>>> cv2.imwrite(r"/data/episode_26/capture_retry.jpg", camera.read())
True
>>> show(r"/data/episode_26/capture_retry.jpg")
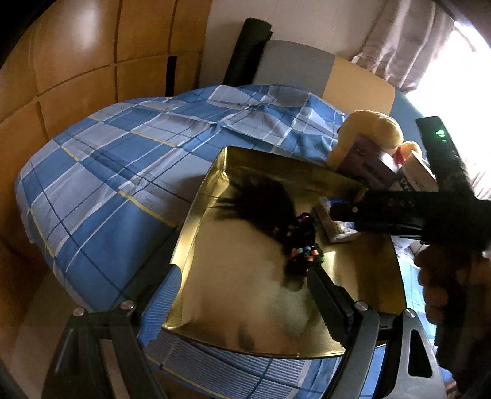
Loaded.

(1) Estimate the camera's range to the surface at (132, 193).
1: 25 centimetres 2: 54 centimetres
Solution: 1: 25 centimetres
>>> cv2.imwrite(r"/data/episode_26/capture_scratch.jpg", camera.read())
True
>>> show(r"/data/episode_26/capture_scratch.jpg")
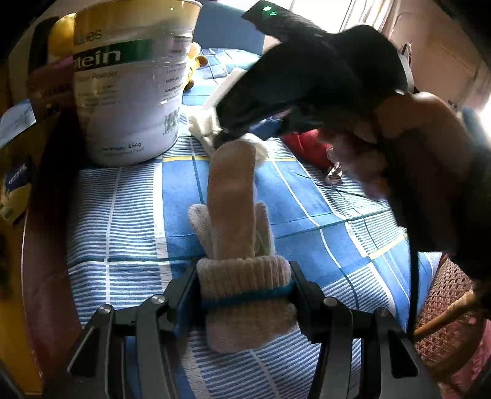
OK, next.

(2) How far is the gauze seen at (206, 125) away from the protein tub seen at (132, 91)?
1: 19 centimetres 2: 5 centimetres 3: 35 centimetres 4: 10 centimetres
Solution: 4: 10 centimetres
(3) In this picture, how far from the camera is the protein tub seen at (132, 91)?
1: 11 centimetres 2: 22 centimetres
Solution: 1: 11 centimetres
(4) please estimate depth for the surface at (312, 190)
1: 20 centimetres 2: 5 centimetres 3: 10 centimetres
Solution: 1: 20 centimetres
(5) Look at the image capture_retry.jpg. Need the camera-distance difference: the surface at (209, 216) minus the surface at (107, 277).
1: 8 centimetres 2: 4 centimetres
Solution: 1: 8 centimetres
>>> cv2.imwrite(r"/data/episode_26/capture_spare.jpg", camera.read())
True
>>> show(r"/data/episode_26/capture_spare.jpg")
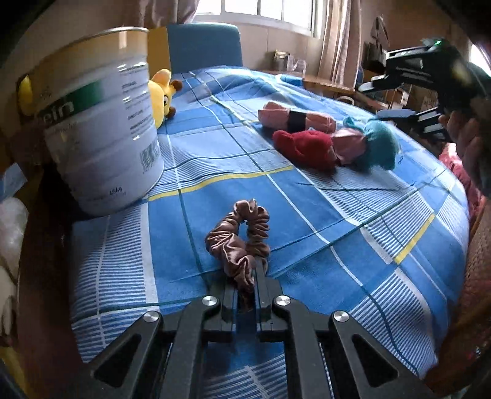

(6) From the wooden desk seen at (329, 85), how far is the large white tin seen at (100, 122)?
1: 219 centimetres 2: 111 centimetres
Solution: 2: 111 centimetres
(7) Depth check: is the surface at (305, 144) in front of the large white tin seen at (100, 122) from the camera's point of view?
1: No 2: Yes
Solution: 1: No
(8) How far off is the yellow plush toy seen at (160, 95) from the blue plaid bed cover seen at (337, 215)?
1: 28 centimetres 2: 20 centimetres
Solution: 1: 28 centimetres
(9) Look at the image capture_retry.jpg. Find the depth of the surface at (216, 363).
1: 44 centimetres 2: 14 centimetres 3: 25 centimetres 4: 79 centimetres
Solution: 2: 14 centimetres
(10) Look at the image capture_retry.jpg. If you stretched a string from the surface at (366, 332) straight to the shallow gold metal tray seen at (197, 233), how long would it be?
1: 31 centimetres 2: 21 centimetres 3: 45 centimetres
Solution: 2: 21 centimetres
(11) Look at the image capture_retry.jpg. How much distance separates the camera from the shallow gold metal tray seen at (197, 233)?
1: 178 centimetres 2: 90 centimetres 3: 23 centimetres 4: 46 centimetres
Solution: 3: 23 centimetres
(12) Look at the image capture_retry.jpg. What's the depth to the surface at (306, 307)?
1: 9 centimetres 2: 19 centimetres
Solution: 2: 19 centimetres
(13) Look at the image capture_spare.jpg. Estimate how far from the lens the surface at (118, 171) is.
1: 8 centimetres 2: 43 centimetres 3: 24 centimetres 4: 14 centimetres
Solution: 4: 14 centimetres
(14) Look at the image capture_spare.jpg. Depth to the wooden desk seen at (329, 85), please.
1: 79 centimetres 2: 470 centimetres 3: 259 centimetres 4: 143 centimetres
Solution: 1: 79 centimetres
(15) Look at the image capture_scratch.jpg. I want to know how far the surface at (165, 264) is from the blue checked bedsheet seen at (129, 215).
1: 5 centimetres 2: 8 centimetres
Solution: 1: 5 centimetres
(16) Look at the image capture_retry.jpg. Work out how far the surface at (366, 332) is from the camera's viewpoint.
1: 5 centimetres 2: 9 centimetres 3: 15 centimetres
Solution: 1: 5 centimetres
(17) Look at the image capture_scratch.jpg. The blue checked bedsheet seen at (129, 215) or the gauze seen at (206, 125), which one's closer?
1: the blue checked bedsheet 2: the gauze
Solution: 1: the blue checked bedsheet
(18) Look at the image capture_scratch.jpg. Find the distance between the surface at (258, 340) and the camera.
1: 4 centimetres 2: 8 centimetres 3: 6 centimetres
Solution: 2: 8 centimetres
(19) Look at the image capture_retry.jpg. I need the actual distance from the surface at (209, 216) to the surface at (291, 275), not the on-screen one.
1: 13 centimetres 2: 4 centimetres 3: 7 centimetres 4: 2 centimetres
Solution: 1: 13 centimetres
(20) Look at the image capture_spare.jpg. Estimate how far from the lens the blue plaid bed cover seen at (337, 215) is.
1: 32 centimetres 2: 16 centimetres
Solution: 2: 16 centimetres
